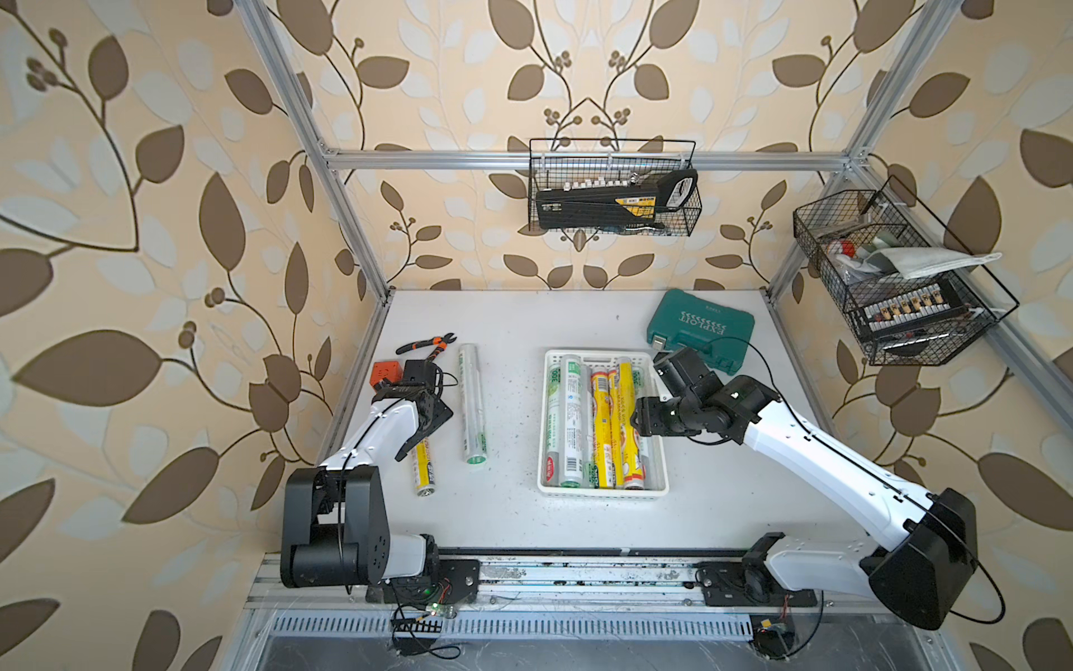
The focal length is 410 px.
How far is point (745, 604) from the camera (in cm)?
72.9
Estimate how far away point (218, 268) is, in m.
0.677
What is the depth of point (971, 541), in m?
0.420
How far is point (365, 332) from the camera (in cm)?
120.0
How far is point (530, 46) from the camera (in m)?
0.779
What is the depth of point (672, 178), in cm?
83.7
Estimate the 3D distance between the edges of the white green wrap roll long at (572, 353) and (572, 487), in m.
0.303
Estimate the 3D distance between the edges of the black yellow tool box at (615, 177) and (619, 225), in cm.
9.5
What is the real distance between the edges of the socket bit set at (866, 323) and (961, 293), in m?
0.128
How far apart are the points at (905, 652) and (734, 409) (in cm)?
59.4
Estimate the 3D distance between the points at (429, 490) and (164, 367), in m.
0.488
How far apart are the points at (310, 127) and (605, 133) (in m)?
0.632
